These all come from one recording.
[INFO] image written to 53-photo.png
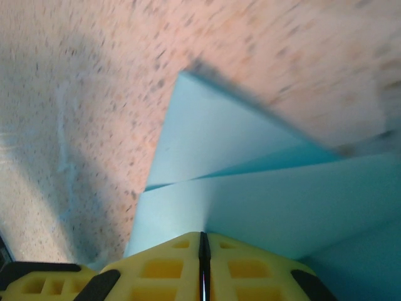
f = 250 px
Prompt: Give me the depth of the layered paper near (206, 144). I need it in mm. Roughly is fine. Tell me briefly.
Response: Depth: 86 mm.

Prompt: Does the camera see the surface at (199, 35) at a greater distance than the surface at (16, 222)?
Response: Nope

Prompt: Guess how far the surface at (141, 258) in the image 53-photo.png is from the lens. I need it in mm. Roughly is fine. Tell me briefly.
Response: 68 mm.

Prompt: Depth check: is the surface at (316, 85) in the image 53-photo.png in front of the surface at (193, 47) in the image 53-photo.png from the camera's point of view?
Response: Yep

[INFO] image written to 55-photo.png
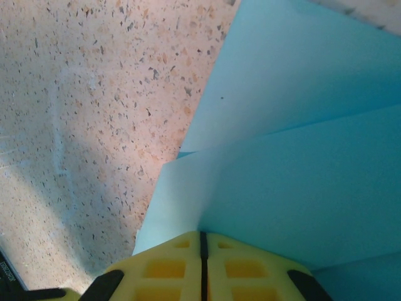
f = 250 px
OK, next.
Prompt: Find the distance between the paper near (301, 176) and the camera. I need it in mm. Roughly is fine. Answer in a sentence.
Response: I'd estimate 65 mm.

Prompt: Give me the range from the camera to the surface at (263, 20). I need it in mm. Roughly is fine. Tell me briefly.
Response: 63 mm.

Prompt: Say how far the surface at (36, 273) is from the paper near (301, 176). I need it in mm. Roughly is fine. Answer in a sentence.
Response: I get 319 mm.

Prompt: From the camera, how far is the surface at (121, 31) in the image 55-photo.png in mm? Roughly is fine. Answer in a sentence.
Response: I'd say 99 mm.

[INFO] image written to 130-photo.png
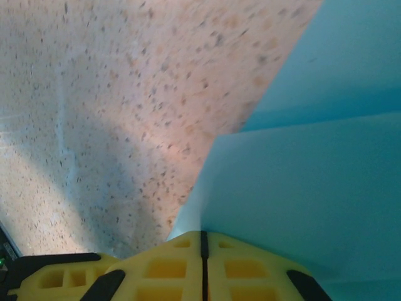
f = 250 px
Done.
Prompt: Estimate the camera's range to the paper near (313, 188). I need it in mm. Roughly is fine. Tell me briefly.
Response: About 64 mm.

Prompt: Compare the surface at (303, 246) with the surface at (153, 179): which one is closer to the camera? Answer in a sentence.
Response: The surface at (303, 246) is nearer the lens.

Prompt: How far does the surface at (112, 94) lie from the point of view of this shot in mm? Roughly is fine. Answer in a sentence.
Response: Its depth is about 125 mm.

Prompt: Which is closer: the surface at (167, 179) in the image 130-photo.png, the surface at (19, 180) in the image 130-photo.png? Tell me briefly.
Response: the surface at (167, 179) in the image 130-photo.png

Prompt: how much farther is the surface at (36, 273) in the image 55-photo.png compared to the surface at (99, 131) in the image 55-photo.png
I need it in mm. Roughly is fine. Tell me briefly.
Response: Approximately 144 mm.

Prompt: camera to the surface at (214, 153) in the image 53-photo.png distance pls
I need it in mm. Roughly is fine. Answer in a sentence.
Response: The camera is 84 mm from the surface at (214, 153) in the image 53-photo.png.

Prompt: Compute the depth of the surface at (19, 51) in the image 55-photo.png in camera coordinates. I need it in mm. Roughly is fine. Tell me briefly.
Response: About 168 mm.

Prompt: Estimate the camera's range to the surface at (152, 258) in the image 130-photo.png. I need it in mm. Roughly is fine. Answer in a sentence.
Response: The depth is 69 mm.

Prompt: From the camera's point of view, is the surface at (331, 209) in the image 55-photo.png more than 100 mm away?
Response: Nope

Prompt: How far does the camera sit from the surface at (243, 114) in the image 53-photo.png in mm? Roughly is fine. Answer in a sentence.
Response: It's roughly 75 mm from the lens.

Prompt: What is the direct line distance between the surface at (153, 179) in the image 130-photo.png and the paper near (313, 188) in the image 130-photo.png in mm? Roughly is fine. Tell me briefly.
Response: ~76 mm

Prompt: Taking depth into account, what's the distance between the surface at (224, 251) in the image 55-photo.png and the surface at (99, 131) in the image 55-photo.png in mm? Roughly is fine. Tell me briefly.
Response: ~88 mm

